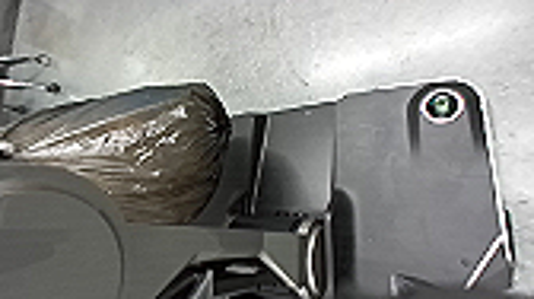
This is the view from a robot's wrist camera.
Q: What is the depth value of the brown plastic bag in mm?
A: 412
